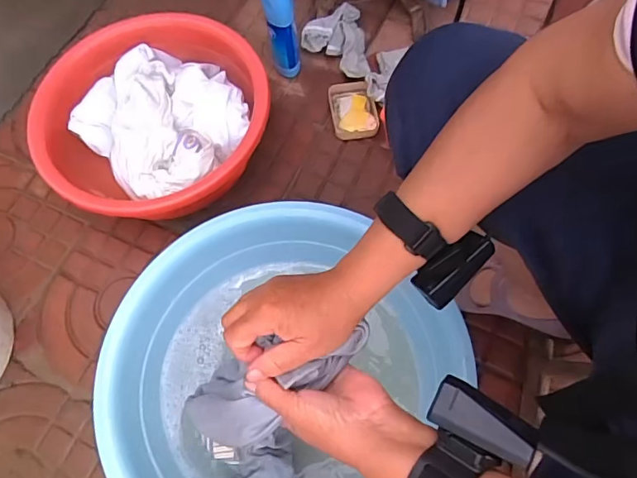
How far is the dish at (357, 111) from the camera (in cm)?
90.8
